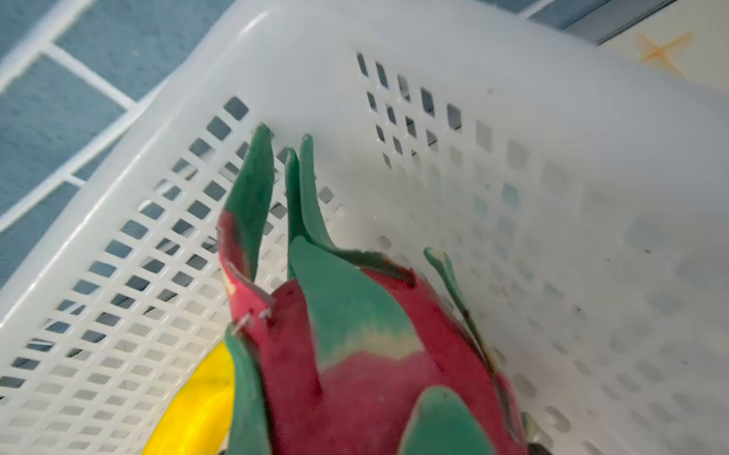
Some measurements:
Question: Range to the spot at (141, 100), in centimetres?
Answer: That's 17.3 cm.

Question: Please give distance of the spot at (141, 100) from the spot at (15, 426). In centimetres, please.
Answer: I get 15.4 cm.

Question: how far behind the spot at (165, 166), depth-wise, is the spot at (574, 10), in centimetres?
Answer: Close to 6.2 cm.

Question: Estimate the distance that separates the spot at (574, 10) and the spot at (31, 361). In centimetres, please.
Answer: roughly 32.1 cm

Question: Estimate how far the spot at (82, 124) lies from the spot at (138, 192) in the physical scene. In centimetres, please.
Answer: The distance is about 7.1 cm.

